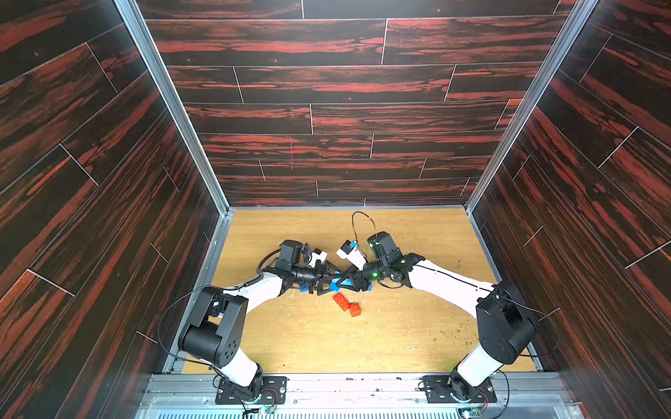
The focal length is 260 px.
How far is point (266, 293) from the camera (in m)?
0.612
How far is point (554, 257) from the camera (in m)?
0.773
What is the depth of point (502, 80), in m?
0.810
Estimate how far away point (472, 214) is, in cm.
125.8
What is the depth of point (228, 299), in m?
0.507
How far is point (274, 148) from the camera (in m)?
0.996
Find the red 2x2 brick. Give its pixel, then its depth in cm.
(355, 309), 87.3 cm
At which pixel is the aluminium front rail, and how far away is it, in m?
(309, 395), 0.752 m
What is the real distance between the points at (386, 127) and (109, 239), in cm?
89.1
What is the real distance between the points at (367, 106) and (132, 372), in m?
1.064
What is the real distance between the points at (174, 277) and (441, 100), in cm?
109.9
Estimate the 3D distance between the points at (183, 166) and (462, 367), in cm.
109.7
